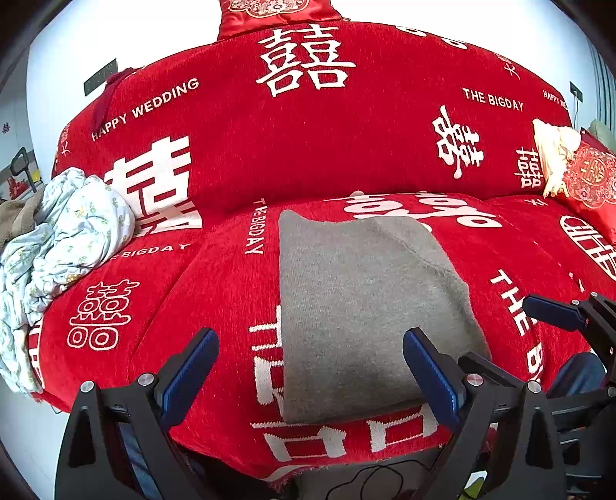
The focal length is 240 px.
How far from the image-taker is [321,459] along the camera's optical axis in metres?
0.201

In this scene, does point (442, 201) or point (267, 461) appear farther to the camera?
point (442, 201)

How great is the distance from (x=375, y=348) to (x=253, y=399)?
13.7 cm

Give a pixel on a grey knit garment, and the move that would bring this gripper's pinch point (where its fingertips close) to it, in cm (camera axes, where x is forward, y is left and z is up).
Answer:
(362,304), offset (8.3, -4.9, -0.4)

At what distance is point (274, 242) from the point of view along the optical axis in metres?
0.416

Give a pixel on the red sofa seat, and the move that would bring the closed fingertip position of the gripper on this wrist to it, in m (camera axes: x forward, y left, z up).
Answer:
(216, 292), offset (0.189, 0.134, -0.009)

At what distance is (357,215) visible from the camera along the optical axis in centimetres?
47.3

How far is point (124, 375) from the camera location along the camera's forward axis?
9.19 inches

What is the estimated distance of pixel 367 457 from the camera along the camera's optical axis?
0.204 meters

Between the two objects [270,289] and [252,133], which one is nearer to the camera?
[270,289]

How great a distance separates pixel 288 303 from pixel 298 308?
0.013 m

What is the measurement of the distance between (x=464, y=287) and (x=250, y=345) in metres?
0.237

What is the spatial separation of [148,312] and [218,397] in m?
0.210

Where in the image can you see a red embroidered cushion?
(593, 181)

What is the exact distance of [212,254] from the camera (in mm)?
426

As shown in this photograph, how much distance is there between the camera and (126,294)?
1.144 feet

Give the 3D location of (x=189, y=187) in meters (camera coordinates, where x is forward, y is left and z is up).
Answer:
(0.546, 0.318, 0.198)

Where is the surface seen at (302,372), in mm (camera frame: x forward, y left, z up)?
(176, 6, -89)

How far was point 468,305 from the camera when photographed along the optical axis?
0.628 ft

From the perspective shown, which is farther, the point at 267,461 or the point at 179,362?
the point at 267,461
